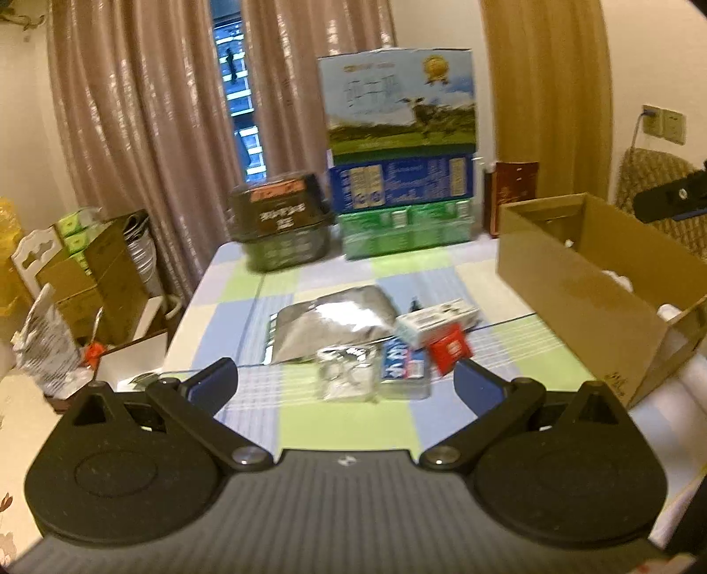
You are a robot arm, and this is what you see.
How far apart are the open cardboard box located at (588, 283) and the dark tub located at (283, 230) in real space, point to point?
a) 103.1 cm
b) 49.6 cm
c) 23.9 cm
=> b
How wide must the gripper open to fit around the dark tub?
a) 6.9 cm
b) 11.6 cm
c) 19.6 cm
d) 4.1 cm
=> c
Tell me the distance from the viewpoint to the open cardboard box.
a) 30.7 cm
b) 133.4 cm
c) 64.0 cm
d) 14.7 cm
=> a
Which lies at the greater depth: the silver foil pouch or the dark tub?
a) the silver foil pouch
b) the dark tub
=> b
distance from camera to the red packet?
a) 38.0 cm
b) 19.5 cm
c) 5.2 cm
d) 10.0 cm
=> a
